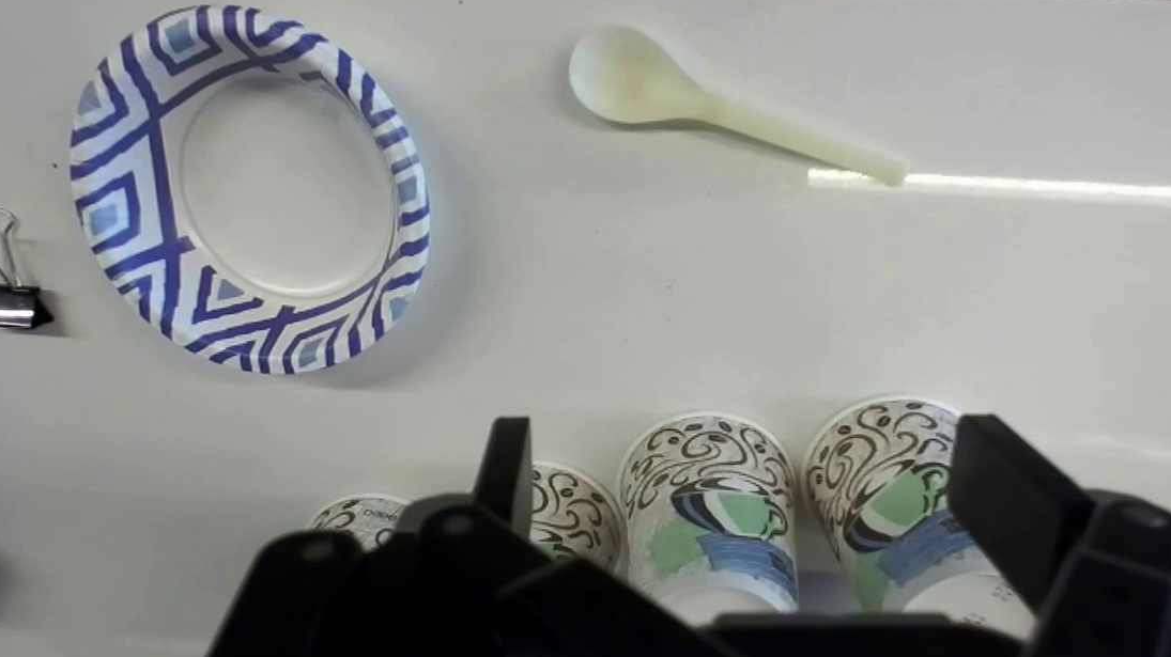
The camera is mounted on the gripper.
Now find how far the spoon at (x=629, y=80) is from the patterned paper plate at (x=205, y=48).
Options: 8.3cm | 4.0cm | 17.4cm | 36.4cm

17.4cm

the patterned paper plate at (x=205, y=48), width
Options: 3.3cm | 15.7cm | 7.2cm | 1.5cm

15.7cm

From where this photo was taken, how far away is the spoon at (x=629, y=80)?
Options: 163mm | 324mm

324mm

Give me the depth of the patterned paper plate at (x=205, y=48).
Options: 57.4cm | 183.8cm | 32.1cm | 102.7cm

32.1cm

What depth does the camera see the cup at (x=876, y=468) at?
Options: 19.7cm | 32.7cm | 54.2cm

32.7cm

